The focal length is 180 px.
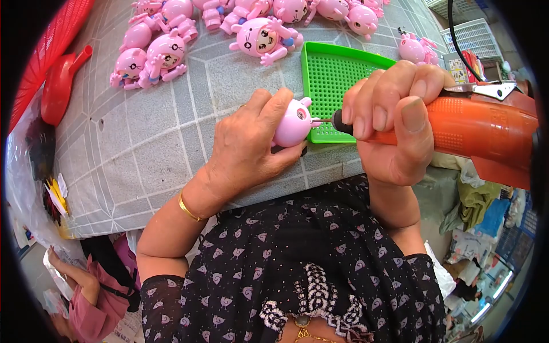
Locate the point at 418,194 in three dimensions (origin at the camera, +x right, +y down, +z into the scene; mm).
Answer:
(497, 79, 460)

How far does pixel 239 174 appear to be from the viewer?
0.182 metres

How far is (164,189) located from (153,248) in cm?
9.8

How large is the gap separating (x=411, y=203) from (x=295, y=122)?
20.0 cm

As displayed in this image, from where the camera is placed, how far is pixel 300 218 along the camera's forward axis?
23.5cm

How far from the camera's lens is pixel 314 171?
0.262 metres

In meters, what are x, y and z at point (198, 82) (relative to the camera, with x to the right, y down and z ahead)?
(-0.112, -0.131, 0.215)

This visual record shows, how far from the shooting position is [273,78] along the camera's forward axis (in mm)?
228

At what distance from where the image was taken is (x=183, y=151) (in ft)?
0.776

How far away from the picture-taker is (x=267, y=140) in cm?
17.3

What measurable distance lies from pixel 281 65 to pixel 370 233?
25.8 cm

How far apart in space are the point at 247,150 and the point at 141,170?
0.208m

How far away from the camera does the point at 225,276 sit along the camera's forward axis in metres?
0.153

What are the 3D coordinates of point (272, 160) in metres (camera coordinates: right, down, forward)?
(-0.003, -0.013, 0.196)

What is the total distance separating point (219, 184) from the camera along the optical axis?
0.610ft

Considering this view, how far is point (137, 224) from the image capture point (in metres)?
0.245
